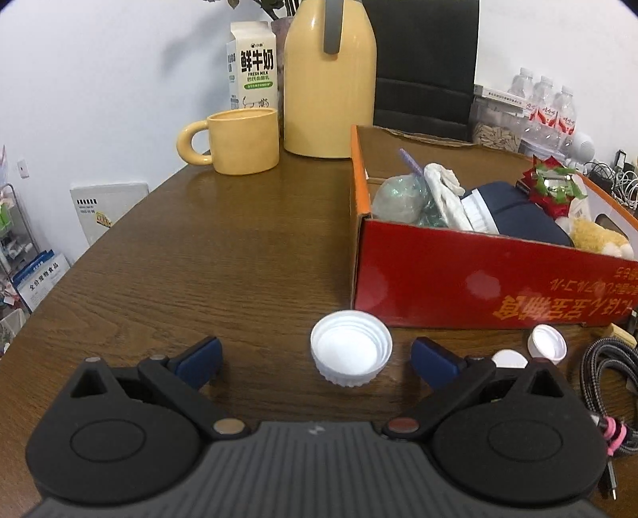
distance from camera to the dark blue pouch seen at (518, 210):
21 centimetres.
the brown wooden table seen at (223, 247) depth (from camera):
24 centimetres.
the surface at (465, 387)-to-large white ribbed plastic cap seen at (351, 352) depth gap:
7 centimetres.
